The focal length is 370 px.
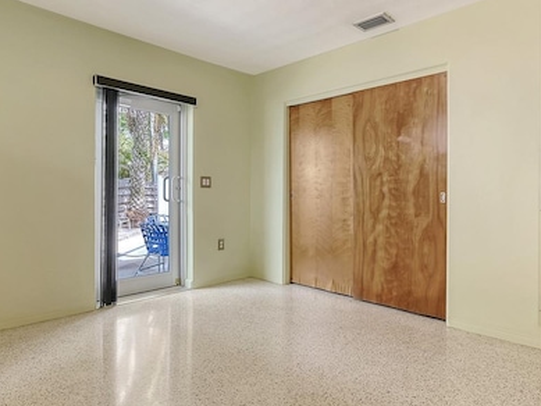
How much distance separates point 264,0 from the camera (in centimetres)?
266

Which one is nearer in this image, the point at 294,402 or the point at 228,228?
the point at 294,402

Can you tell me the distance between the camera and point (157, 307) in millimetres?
3404

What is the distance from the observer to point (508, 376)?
6.68ft

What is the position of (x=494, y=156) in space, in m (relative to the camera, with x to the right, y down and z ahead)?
(1.63, -0.34, 2.56)

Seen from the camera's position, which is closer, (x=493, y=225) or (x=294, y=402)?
(x=294, y=402)

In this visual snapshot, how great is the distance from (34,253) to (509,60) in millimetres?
3814

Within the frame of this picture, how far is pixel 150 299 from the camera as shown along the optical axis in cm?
366

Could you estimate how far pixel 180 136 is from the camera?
4.00 meters

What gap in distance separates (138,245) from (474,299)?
3.04 m

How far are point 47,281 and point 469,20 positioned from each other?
12.6 feet

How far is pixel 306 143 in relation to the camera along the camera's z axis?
4031 millimetres

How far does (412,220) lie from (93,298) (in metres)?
2.84

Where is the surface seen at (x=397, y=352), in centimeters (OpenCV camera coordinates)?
(83, 97, 239)

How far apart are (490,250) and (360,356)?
1.24 m

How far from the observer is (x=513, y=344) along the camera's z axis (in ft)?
8.09

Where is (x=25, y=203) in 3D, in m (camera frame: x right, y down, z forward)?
(-1.85, 0.00, 2.97)

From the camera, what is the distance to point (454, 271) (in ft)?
9.25

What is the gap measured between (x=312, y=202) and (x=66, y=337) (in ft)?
8.08

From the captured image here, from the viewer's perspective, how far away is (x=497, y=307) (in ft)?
8.47

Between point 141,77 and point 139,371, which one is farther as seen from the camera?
point 141,77

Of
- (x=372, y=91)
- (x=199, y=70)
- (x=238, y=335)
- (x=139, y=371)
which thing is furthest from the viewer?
(x=199, y=70)

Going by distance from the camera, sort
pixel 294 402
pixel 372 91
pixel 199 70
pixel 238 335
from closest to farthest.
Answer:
pixel 294 402, pixel 238 335, pixel 372 91, pixel 199 70
